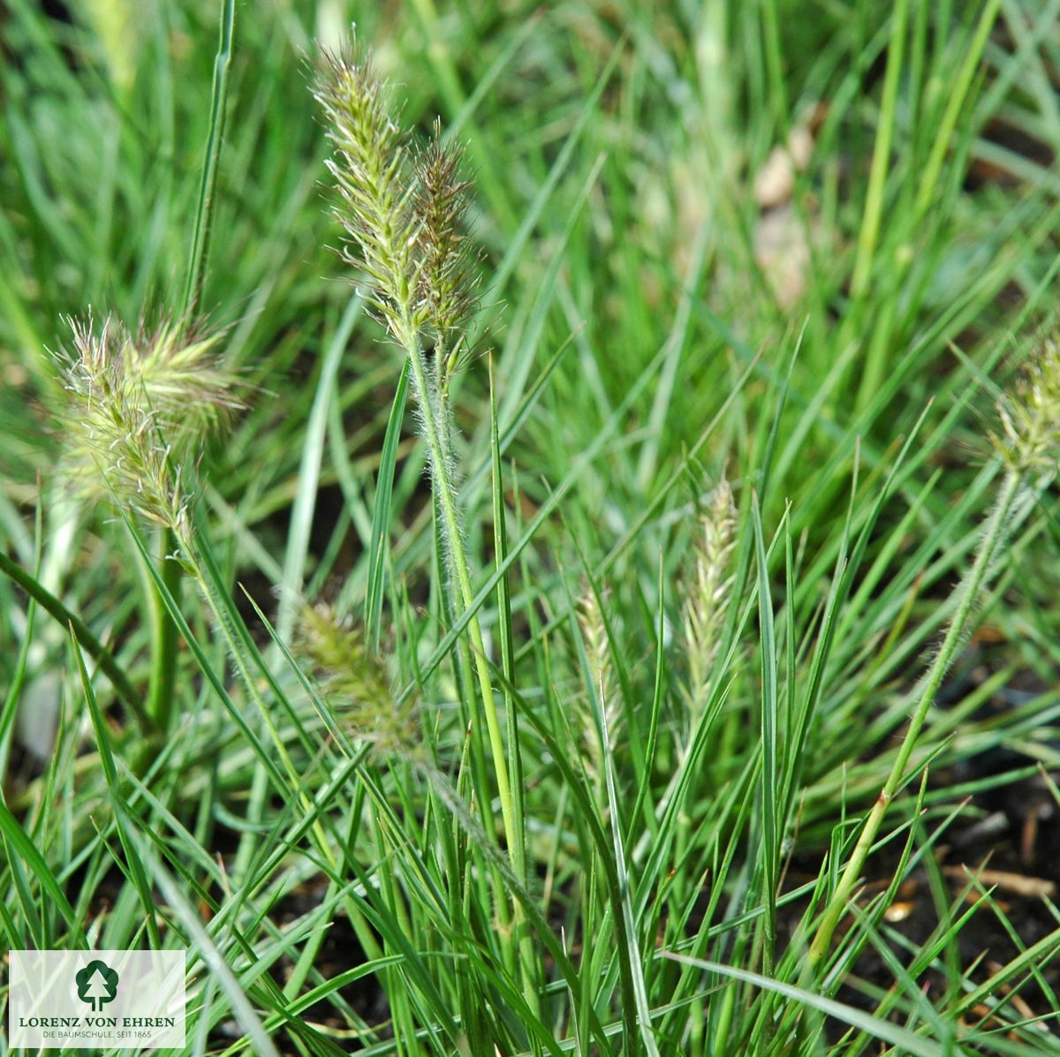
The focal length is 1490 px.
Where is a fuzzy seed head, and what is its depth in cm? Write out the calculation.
Position in the image: (370, 180)
Edge pixels: (343, 51), (399, 335)
Size in pixels = √((399 - 343)² + (335 - 51)²) = 289 px
True size ≈ 6.4 cm
Depth = focal length · true size / size in pixels = 1490 · 6.4 / 289 = 33.0 cm
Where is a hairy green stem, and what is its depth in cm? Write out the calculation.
Position in the image: (465, 580)
Edge pixels: (409, 318), (519, 877)
Size in pixels = √((519 - 409)² + (877 - 318)²) = 570 px
True size ≈ 13.2 cm
Depth = focal length · true size / size in pixels = 1490 · 13.2 / 570 = 34.5 cm
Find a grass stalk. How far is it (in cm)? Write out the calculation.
Position in the image: (919, 713)
Edge pixels: (813, 968), (1017, 472)
Size in pixels = √((1017 - 813)² + (968 - 472)²) = 536 px
True size ≈ 12.8 cm
Depth = focal length · true size / size in pixels = 1490 · 12.8 / 536 = 35.6 cm
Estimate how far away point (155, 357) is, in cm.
40.9
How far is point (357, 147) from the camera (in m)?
0.321
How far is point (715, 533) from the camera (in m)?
0.401
